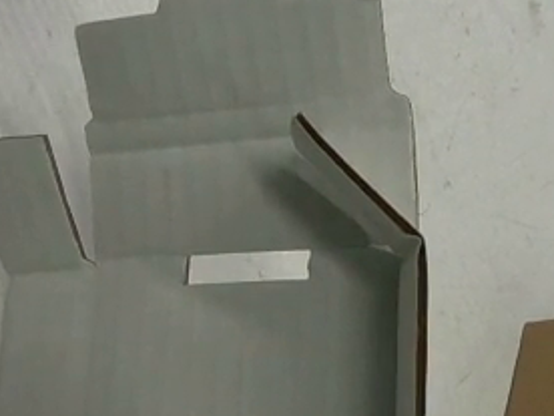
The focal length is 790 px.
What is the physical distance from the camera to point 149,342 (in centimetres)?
19.9

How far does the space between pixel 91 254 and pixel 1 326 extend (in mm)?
29

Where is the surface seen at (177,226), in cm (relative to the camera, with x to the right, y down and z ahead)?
(-2.4, 0.5, 20.4)

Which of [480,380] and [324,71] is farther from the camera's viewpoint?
[480,380]

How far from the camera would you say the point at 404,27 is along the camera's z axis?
0.312 meters

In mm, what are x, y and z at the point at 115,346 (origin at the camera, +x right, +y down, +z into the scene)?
(-39, 34, 203)

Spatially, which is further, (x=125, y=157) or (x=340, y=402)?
(x=125, y=157)

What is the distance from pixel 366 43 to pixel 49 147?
0.270 ft

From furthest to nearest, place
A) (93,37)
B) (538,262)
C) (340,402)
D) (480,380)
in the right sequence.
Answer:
(538,262) → (480,380) → (93,37) → (340,402)

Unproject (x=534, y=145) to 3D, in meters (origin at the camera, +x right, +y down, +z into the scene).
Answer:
(0.121, -0.030, 0.361)

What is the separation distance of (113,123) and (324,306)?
0.070 metres

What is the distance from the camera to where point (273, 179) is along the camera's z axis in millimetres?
197

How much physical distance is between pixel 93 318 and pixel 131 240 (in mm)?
22

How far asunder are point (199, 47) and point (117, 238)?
0.175ft

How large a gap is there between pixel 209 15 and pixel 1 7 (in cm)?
5.9

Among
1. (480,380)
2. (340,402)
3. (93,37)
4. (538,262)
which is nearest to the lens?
(340,402)

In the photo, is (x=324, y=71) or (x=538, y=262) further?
(x=538, y=262)

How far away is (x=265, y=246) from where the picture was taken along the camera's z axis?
195 millimetres

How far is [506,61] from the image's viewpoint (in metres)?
0.355

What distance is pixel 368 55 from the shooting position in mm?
190

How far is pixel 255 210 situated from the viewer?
19.8cm

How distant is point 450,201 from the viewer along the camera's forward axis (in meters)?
0.316

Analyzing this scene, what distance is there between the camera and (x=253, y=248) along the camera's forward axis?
7.72 inches
